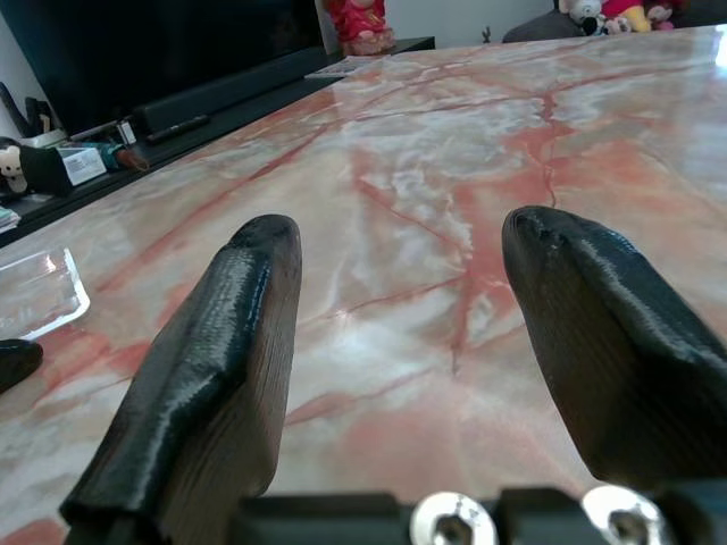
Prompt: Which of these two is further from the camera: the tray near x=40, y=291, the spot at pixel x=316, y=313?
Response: The tray near x=40, y=291.

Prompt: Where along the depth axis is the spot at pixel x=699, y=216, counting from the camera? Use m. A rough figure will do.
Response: Around 0.23 metres.

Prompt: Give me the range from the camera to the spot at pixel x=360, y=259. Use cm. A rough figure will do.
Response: Around 26 centimetres.

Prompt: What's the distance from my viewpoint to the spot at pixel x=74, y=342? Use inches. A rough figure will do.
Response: Around 10 inches.

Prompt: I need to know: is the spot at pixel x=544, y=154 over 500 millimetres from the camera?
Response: No.

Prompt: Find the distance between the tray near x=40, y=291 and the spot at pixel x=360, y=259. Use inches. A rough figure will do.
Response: Around 8 inches.

